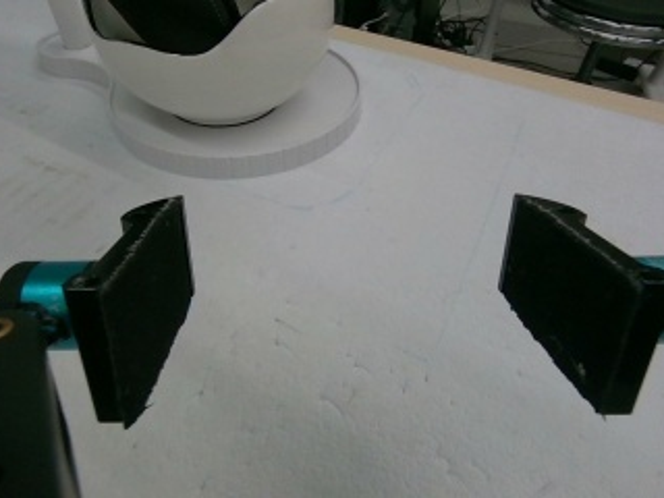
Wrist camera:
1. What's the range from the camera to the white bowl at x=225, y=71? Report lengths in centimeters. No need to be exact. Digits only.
21
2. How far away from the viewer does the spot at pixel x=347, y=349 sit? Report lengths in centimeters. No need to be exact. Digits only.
18
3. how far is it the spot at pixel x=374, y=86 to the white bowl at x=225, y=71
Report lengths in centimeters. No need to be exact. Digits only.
15
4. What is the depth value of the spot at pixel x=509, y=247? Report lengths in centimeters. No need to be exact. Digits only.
11
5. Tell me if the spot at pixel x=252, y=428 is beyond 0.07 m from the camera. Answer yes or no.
yes
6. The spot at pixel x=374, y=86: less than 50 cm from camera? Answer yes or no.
yes
